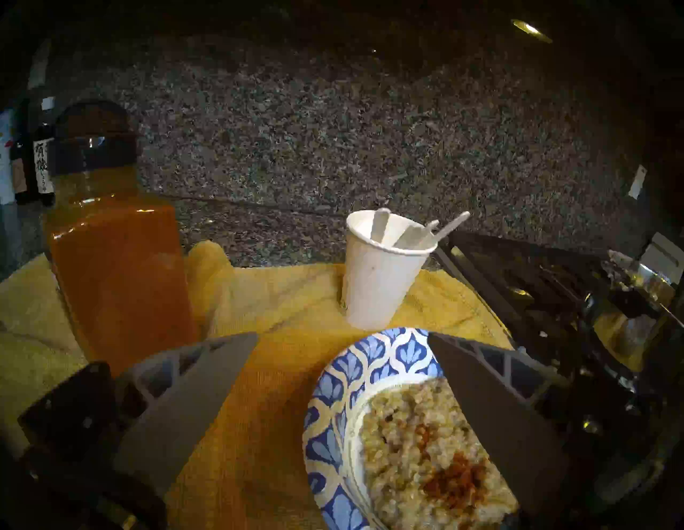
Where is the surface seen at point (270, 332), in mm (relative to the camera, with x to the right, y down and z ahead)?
(-66, 62, 239)

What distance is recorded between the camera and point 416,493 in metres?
0.130

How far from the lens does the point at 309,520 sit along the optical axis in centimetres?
12.5

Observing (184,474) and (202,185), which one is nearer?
(184,474)

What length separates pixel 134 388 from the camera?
0.058 meters

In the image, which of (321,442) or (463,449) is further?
(463,449)

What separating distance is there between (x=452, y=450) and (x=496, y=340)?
0.592 feet

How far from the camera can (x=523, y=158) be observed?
1.740ft

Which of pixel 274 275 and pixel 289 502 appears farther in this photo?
pixel 274 275

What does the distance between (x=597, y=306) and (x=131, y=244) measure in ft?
1.508

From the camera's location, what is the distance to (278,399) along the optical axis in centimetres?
19.0

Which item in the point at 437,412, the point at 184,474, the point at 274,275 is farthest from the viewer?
the point at 274,275

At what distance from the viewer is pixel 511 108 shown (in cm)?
46.9

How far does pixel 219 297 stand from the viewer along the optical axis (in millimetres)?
267

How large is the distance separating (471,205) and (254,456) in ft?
2.018

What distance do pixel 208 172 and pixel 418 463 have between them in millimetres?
536

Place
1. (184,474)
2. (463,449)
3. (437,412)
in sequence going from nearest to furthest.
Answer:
(184,474) → (463,449) → (437,412)

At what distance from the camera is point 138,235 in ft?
0.427

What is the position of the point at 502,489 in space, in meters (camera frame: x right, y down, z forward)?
(0.102, 0.142, 0.131)

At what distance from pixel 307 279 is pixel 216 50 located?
1.344 feet

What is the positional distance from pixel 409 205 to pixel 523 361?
1.722 ft

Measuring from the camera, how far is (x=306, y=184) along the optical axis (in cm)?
50.9

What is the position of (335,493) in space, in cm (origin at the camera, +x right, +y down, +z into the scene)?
(-0.3, 10.9, 11.0)
